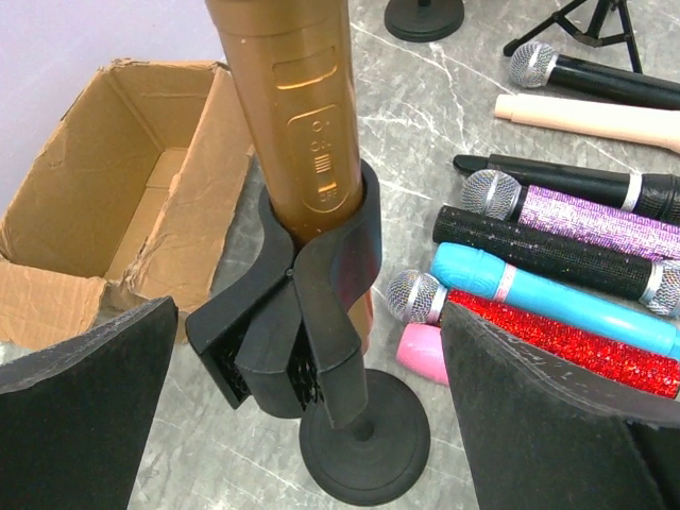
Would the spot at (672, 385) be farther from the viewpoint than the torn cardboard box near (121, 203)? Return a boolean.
false
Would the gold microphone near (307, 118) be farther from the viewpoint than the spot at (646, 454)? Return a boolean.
true
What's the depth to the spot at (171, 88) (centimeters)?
~48.9 centimeters
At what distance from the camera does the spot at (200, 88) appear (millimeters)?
~479 millimeters
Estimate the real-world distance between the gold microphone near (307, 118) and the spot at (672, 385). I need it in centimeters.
~36.7 centimeters
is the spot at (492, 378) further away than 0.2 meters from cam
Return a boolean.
false
